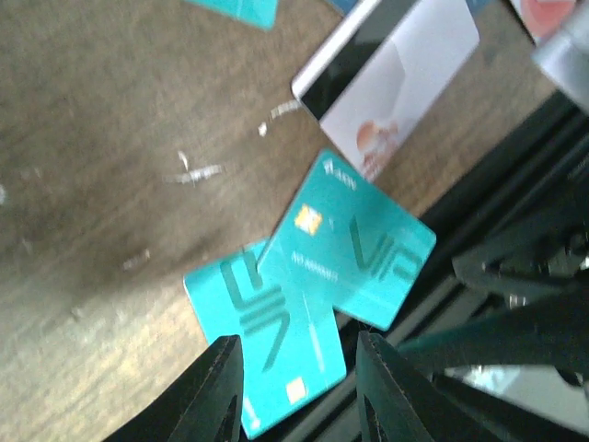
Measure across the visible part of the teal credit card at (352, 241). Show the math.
Real size ≈ 5.2 cm
Edge pixels: (321, 297), (380, 191)
Size in pixels = √((380 - 321)² + (297 - 191)²) = 121 px
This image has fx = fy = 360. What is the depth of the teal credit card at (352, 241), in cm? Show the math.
Distance = focal length × real size / size in pixels = 360 × 5.2 / 121 = 15.5 cm
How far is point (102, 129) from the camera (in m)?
0.101
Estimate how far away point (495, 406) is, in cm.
11.3
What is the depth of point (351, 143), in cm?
14.3
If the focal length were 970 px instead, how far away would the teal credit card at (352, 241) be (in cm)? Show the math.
Distance = focal length × real size / size in pixels = 970 × 5.2 / 121 = 41.7 cm
